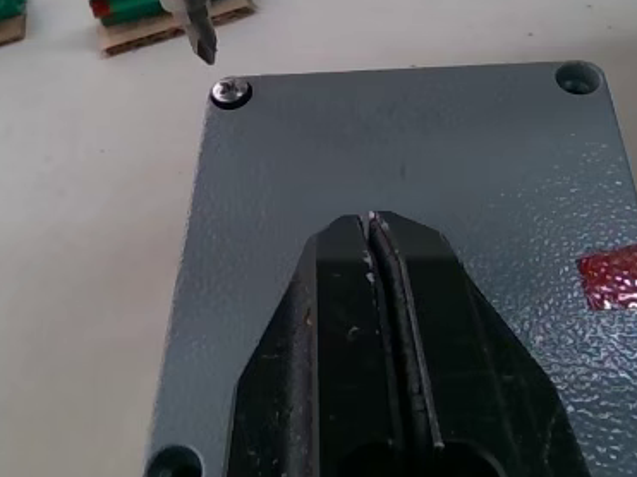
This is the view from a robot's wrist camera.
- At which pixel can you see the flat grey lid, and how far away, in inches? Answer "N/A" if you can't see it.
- <440, 143>, 4.5 inches
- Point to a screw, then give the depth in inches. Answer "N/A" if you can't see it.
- <234, 91>, 4.9 inches
